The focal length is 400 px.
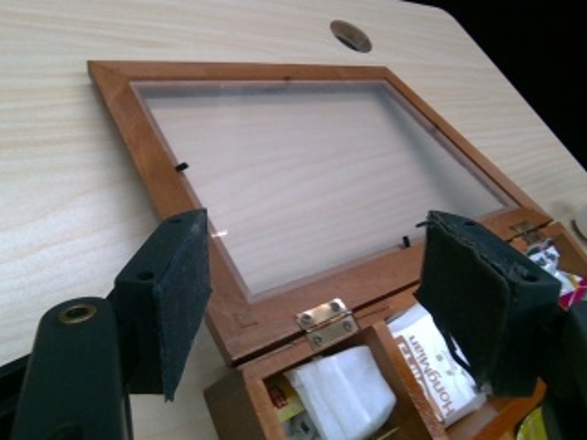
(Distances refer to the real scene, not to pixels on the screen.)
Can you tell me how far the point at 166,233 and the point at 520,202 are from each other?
0.275m

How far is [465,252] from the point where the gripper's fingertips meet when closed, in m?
0.041

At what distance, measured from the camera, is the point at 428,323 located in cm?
20.3

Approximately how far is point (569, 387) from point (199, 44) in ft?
1.007

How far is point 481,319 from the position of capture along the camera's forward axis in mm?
78

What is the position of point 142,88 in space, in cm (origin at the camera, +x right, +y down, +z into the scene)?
(-9.0, -7.8, 23.4)

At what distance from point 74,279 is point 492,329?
169mm

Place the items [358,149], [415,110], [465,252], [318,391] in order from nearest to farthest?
[465,252]
[318,391]
[358,149]
[415,110]

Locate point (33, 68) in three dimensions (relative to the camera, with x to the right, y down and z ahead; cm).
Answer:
(-15.0, -8.7, 22.5)

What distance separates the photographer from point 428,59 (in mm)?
461

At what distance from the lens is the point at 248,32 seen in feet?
1.104

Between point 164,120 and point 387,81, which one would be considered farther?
point 387,81

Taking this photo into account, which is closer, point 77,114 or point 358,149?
point 77,114

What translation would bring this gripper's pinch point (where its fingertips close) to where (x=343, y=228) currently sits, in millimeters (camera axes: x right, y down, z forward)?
(26, -2, 150)

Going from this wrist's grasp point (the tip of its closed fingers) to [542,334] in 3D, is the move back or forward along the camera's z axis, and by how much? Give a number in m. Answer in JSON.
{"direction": "back", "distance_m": 0.044}

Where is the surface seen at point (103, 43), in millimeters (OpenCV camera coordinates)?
(-125, -117, 259)

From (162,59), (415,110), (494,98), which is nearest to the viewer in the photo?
(162,59)

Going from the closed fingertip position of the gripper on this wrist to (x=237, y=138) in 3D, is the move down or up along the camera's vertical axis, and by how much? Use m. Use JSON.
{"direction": "up", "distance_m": 0.062}

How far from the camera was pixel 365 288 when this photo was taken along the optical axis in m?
0.182

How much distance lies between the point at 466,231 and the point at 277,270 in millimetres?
145

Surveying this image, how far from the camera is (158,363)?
7.1cm

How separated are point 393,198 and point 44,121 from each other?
9.11 inches

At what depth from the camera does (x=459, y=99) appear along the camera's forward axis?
439mm

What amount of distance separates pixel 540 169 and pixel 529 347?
17.07 inches

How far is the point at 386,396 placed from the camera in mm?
160

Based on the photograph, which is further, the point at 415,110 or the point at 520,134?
the point at 520,134

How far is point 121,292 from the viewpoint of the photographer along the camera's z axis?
0.069m
